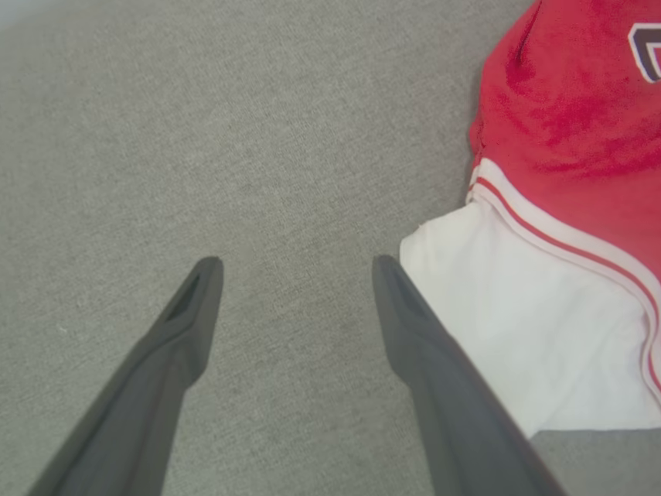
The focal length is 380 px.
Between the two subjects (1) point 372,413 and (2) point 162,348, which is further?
(1) point 372,413

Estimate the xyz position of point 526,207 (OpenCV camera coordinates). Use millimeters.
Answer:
(101, -21, 199)

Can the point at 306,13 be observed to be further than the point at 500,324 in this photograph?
Yes

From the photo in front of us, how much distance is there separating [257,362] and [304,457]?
53mm

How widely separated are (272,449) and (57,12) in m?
0.36

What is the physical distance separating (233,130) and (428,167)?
0.12m

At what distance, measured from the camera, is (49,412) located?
0.20 metres

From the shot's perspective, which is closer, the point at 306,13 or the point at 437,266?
the point at 437,266

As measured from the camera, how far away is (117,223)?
8.72 inches

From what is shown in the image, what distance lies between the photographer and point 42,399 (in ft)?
0.67

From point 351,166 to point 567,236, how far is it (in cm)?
11.8

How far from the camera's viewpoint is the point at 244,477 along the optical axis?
0.19 m

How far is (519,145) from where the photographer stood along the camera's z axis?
0.656ft

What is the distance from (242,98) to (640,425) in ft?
0.93

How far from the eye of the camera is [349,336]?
0.20 m

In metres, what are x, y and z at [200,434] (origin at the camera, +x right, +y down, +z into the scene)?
(-0.068, 0.098, 0.195)

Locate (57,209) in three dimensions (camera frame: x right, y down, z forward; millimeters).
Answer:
(-174, -25, 229)

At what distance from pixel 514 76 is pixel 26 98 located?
327mm

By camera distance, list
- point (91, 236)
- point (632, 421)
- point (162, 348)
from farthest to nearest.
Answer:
point (91, 236) → point (632, 421) → point (162, 348)

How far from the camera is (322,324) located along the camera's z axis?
0.20m

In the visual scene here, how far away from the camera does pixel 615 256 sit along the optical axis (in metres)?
0.19

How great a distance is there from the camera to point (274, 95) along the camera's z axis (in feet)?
0.76

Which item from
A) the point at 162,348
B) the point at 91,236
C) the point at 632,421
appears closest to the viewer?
the point at 162,348
